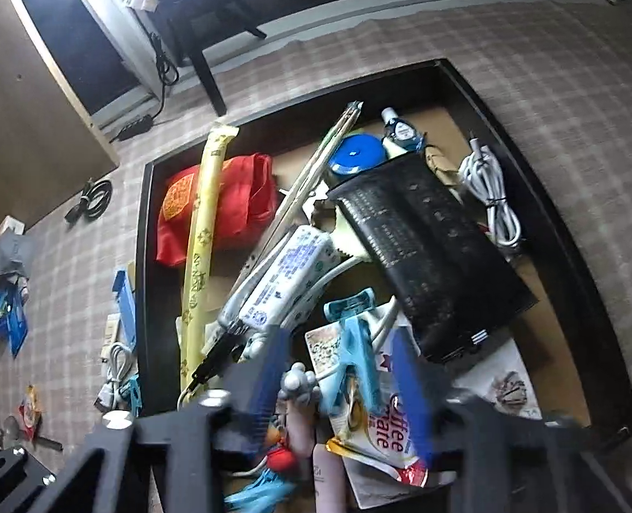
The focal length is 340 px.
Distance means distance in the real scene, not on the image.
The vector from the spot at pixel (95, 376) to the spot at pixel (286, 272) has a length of 10.0 inches.
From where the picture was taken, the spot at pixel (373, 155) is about 10.0 inches away.
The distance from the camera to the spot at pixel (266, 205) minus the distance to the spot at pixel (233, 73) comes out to -6.0 inches.
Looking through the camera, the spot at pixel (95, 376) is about 11.0 inches away.
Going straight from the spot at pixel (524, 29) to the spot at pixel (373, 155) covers 12.9 inches.
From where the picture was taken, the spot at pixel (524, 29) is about 12.2 inches away.
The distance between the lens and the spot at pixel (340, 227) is 9.4 inches.
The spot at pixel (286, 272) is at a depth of 8.0 inches.
